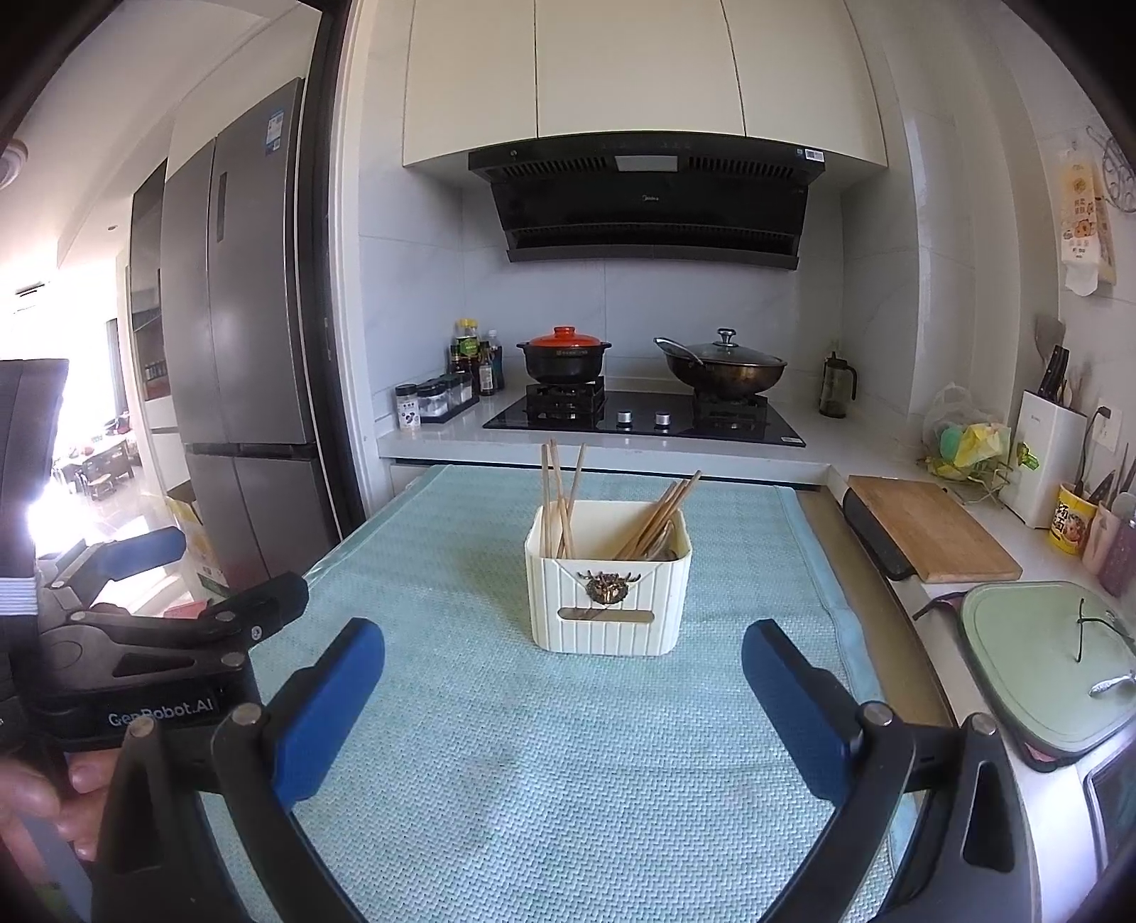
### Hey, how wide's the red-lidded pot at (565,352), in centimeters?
20.6cm

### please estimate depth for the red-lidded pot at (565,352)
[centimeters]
105.5cm

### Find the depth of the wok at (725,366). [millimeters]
918mm

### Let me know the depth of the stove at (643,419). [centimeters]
104.4cm

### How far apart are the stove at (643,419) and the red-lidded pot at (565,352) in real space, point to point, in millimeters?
258mm

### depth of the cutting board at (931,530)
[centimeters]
47.4cm

